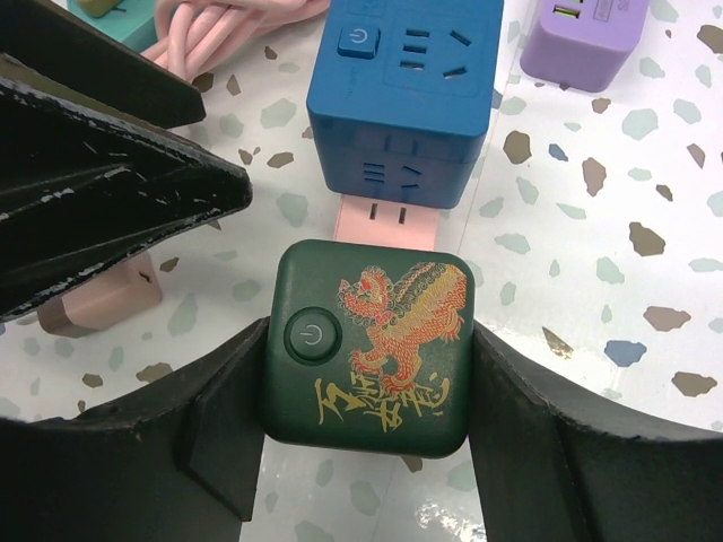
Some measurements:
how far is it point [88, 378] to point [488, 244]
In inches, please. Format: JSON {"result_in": 8.0}
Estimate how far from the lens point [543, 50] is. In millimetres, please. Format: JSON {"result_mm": 222}
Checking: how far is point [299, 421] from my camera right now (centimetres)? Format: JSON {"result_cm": 11.4}
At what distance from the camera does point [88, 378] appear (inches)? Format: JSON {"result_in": 8.2}
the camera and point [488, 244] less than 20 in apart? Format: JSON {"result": true}
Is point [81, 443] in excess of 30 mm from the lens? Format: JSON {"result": true}
